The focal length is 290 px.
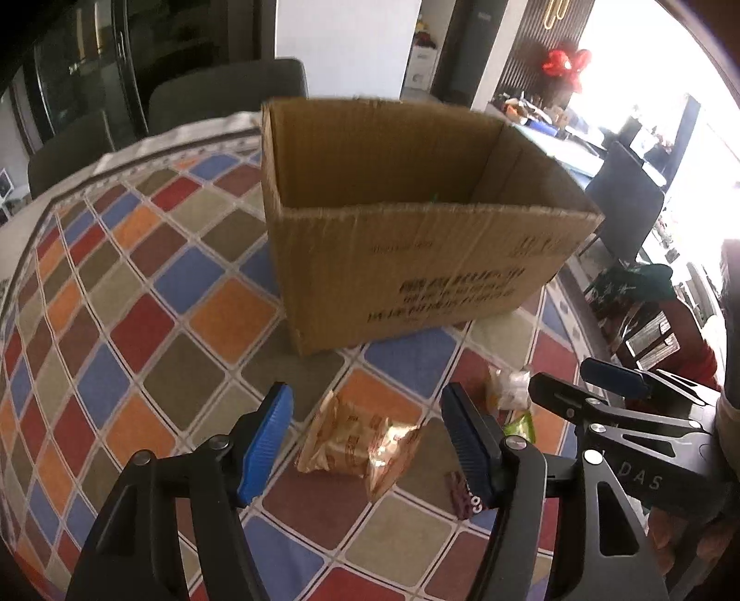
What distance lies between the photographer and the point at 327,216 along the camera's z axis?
0.340ft

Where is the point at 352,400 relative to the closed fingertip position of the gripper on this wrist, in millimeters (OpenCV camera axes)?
(-11, 34, 91)

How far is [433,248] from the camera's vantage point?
13.9 centimetres

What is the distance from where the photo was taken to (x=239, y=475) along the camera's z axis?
0.213 ft

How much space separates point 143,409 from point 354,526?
20.5 cm

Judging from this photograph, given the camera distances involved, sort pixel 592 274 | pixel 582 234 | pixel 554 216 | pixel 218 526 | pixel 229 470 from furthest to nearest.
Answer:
pixel 592 274
pixel 582 234
pixel 554 216
pixel 229 470
pixel 218 526

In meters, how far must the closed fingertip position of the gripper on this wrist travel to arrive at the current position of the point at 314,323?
0.065

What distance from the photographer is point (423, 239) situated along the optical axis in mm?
130

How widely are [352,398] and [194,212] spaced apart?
0.295 m

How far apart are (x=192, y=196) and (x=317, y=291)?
30.6 centimetres

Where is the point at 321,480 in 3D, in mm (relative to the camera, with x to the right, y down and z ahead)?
(-34, 126, 189)

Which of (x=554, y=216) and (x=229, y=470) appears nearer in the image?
(x=229, y=470)

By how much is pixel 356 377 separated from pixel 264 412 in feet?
0.468

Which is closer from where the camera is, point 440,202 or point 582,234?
point 582,234

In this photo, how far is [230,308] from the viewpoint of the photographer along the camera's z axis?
0.803ft

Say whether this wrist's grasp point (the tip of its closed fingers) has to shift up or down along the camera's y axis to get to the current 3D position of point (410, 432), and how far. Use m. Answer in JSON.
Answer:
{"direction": "down", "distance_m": 0.050}

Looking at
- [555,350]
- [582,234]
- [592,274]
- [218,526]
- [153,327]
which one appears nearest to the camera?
[218,526]

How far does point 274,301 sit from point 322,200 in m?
0.109

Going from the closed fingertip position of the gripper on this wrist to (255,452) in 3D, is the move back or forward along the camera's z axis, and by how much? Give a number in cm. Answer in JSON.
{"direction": "back", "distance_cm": 5.6}

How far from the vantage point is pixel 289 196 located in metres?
0.246

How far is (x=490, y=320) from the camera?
27.5cm

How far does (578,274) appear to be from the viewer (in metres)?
1.421

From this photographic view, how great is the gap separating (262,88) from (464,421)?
0.675 meters

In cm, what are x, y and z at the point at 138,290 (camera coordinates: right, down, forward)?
(-25.1, -2.6, 23.8)

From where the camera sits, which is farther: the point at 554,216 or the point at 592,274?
the point at 592,274

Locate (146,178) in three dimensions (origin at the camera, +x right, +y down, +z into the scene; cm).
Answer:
(-36.6, -22.6, 32.7)

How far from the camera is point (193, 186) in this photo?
321mm
